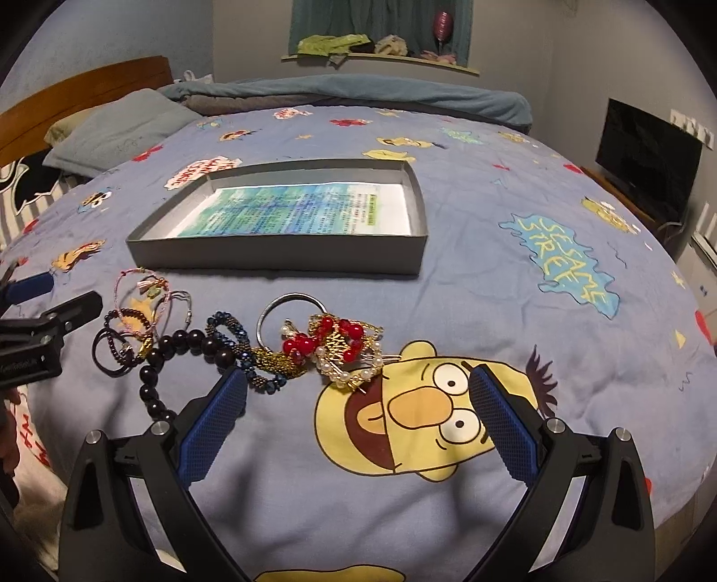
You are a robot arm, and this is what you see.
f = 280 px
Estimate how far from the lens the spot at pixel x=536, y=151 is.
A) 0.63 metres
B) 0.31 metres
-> A
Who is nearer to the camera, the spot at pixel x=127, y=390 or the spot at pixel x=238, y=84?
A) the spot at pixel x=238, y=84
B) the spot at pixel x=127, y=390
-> B
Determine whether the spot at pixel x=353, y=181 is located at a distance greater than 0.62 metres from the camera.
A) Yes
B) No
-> B
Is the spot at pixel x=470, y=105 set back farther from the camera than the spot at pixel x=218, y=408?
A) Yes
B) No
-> A
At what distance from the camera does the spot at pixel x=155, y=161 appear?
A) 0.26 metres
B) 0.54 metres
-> B
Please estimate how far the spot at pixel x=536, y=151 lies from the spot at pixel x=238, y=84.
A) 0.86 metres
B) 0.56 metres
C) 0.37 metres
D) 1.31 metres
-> D
